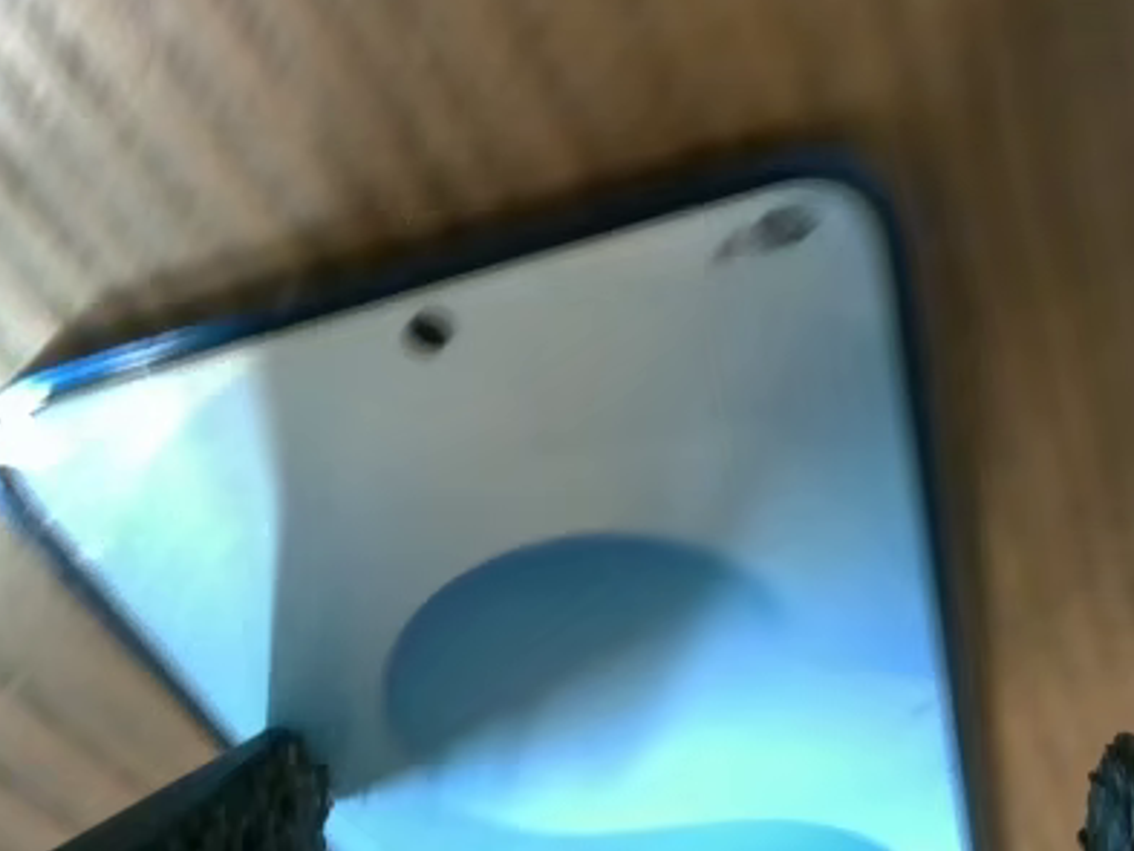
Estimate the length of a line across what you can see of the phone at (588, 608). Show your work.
Real size ≈ 8.1 cm
Edges: (161, 676), (939, 553)
Size in the image = √((939 - 161)² + (676 - 553)²) = 788 px
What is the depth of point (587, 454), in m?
0.09
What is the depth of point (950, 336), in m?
0.09
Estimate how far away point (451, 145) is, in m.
0.07
